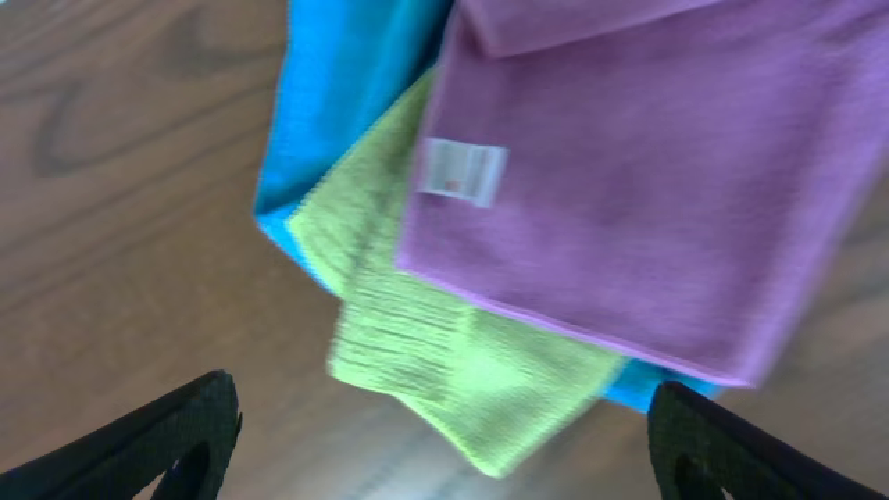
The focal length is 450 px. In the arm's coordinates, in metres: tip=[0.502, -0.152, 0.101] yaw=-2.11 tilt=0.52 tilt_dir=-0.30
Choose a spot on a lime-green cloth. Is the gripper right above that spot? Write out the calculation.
Lime-green cloth: at (497, 379)
Spot straight below the gripper: (469, 353)
Offset right in the image ≈ 0.011 m
Offset up in the image ≈ -0.011 m
Image right, in the arm's axes = (cos(yaw), sin(yaw)) = (cos(-2.11), sin(-2.11)) = (-0.513, -0.858)
Image up, in the arm's axes = (-sin(yaw), cos(yaw)) = (0.858, -0.513)
Move = offset right × image right + offset up × image up = 0.011 × (-0.513, -0.858) + (-0.011) × (0.858, -0.513) = (-0.015, -0.004) m
Target = tip + move = (0.502, -0.152) + (-0.015, -0.004) = (0.487, -0.156) m
Length of the move = √((-0.015)² + (-0.004)²) = 0.016 m
Lined up (within 0.02 m)? 0.016 < 0.02, so yes
